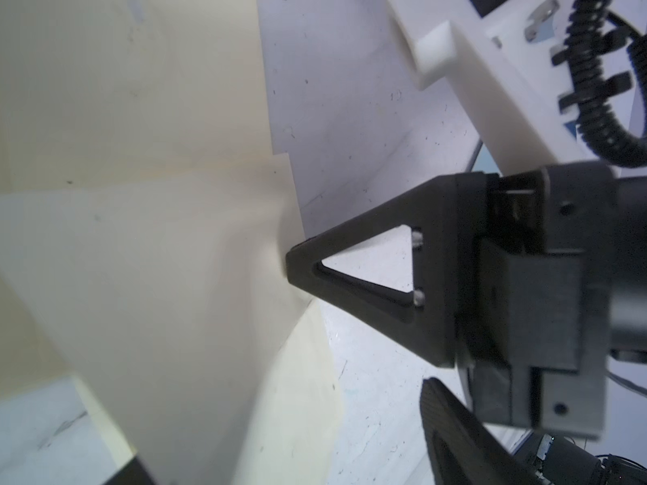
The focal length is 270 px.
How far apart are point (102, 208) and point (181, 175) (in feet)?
0.093

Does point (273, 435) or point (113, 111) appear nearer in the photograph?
point (113, 111)

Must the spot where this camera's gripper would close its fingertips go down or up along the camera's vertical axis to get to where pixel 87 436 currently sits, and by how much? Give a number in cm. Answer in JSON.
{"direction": "down", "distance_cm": 2.2}

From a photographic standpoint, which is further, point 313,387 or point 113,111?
point 313,387

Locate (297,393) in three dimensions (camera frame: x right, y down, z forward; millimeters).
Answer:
(-15, 82, 160)

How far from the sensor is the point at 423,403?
95 mm

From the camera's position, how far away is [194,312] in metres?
0.122

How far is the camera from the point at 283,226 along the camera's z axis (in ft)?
0.452

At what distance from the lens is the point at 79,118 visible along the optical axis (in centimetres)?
9.1

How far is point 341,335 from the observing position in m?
0.172

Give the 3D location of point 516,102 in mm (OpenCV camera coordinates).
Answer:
(63, -43, 87)

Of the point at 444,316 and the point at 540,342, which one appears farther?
the point at 444,316

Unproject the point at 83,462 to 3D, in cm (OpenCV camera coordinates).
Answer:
(-9.4, 8.1, 10.9)

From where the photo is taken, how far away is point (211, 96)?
0.110 meters

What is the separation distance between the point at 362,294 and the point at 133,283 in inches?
3.61

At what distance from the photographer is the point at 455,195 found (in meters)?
0.090

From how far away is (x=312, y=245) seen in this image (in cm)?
12.8

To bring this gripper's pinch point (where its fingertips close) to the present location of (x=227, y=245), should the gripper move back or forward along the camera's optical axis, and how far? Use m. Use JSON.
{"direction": "forward", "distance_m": 0.028}

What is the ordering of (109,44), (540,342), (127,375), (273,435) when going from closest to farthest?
(540,342)
(109,44)
(127,375)
(273,435)

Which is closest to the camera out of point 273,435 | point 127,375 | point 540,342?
point 540,342

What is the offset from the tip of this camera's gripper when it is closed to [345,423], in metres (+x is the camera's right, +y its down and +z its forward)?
(0.013, 0.066, 0.090)

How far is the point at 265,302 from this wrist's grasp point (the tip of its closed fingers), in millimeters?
58

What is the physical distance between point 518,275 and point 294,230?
99 millimetres

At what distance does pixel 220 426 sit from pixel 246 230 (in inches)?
3.64

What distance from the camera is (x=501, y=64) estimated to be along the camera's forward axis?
0.089 metres

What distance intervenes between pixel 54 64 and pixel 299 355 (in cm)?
15.1

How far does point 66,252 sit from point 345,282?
0.344 ft
